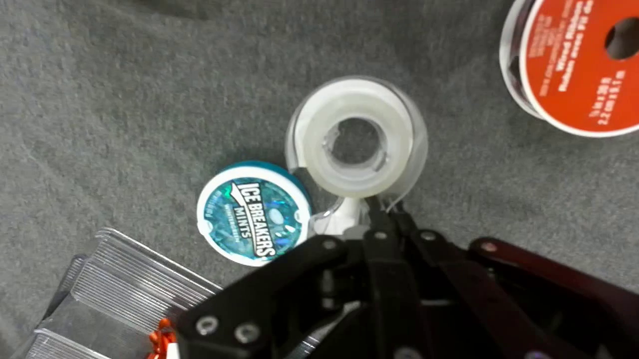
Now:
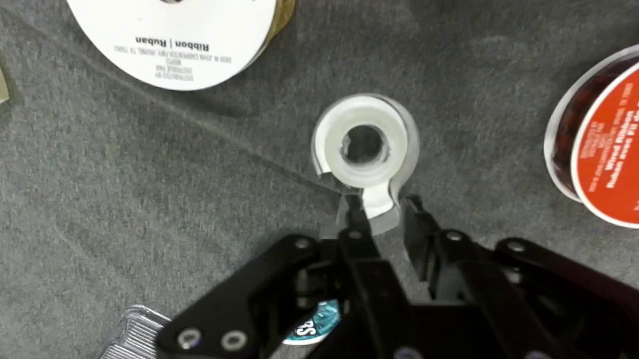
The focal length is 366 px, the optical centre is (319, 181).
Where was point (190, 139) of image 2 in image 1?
[142, 51]
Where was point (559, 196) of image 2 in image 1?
[518, 112]
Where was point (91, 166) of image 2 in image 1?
[50, 81]
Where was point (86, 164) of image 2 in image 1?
[45, 78]
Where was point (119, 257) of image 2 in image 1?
[85, 177]
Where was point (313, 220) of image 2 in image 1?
[269, 139]
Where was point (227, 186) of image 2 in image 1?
[182, 101]
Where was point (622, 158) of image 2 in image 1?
[573, 57]
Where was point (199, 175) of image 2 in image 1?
[154, 89]
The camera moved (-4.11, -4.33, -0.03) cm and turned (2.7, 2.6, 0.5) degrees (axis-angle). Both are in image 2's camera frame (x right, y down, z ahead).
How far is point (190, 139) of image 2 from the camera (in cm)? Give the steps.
Match in image 1: (142, 51)
Lens distortion: small
Corrected for the turn = (142, 51) rotated by (-2.7, -2.6, -0.5) degrees = (123, 69)
Parallax in y = 69 - 139 = -70 px
Pixels from centre = 69 - 181 = -112 px
Depth = (focal length * move down - pixels from centre * move ahead) / parallax = (366 * (-4.33) - (-112) * (-0.03)) / (-70) = (-1584.78 - 3.36) / (-70) = -1588.14 / (-70) = 22.7 cm
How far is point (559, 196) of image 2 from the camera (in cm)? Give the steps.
Match in image 1: (518, 112)
Lens distortion: small
Corrected for the turn = (518, 112) rotated by (-2.7, -2.6, -0.5) degrees = (495, 129)
Parallax in y = 129 - 196 = -67 px
Pixels from centre = 129 - 181 = -52 px
Depth = (focal length * move down - pixels from centre * move ahead) / parallax = (366 * (-4.33) - (-52) * (-0.03)) / (-67) = (-1584.78 - 1.56) / (-67) = -1586.34 / (-67) = 23.7 cm
